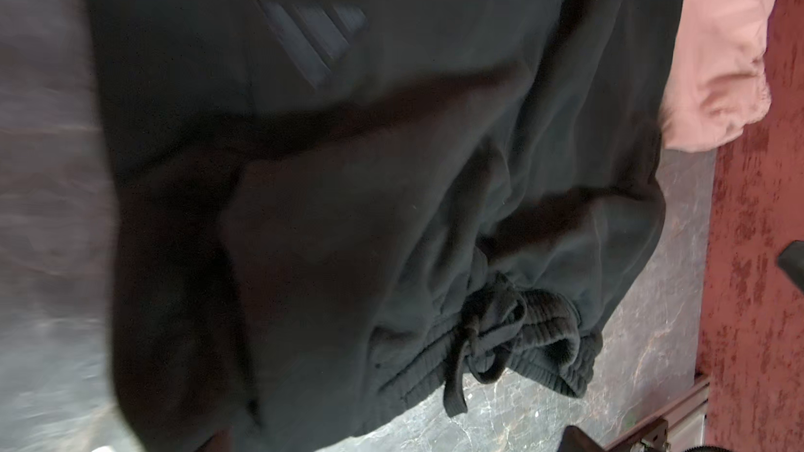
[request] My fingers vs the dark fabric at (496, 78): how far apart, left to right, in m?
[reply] right: 0.070
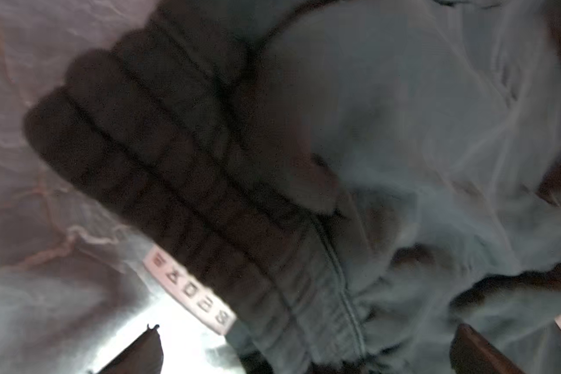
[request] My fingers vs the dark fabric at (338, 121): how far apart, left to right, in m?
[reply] right: 0.014
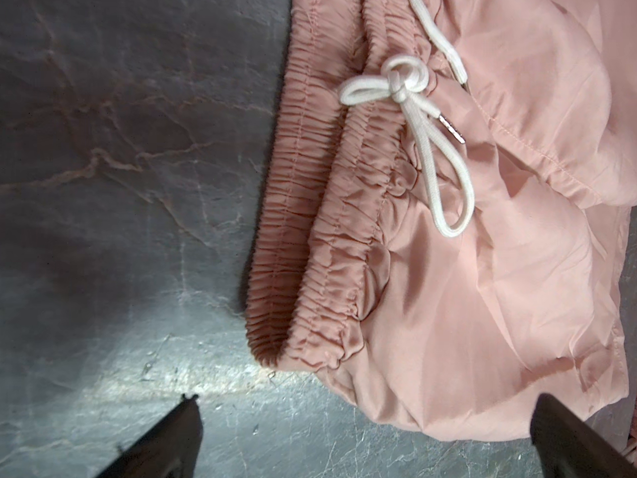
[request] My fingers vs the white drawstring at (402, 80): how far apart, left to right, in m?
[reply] right: 0.017
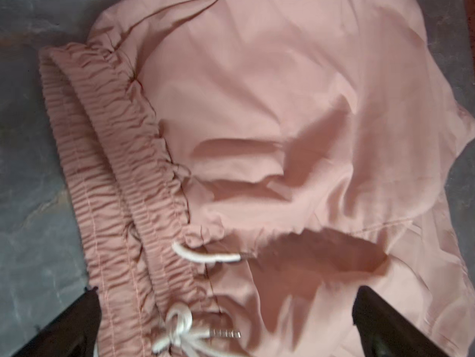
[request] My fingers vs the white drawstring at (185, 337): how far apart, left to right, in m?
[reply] left: 0.025
